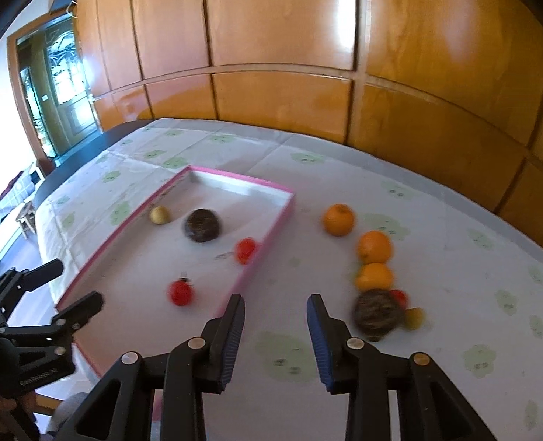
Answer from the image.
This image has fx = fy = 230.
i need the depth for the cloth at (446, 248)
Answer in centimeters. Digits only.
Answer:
25.7
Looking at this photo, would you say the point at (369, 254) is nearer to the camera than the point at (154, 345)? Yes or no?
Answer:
no
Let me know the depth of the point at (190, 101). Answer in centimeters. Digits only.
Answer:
62.9
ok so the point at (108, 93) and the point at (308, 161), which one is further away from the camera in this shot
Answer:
point at (108, 93)
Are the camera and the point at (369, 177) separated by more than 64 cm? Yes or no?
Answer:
no
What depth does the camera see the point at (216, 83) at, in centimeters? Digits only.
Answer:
53.4
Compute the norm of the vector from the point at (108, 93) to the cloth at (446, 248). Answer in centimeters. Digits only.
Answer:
146.7
